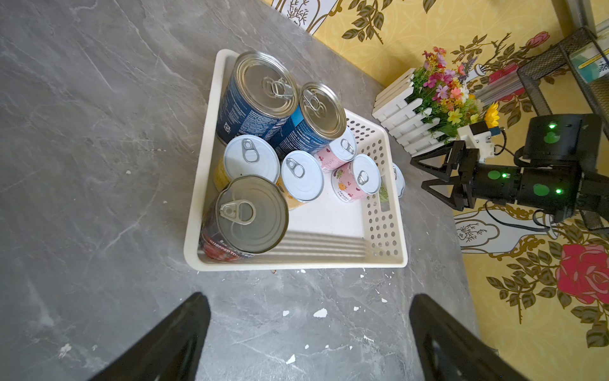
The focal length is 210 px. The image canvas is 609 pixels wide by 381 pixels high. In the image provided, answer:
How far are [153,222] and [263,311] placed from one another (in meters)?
0.18

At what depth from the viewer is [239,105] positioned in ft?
0.81

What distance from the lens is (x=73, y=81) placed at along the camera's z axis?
24.6cm

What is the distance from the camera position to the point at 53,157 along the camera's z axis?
0.22 meters

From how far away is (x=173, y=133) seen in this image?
291 millimetres

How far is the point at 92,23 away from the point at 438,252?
0.80 m

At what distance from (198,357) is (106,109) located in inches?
11.59

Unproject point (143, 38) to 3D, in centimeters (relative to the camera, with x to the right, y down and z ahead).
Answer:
(-23.3, -19.6, 30.4)

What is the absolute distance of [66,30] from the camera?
10.05 inches

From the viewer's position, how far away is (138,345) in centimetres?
6.6

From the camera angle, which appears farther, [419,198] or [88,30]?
[419,198]

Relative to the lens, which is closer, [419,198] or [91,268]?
[91,268]

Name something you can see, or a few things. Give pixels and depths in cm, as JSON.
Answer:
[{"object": "white basket", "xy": [297, 264], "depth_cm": 24.5}, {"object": "large red-labelled can", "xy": [246, 215], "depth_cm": 20.4}]

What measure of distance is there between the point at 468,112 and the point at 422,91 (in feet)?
0.37

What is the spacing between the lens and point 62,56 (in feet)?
0.81

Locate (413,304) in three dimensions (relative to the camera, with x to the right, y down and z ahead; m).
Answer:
(0.047, 0.049, 0.094)

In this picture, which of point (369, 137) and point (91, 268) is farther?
point (369, 137)

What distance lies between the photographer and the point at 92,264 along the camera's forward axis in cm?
21.4
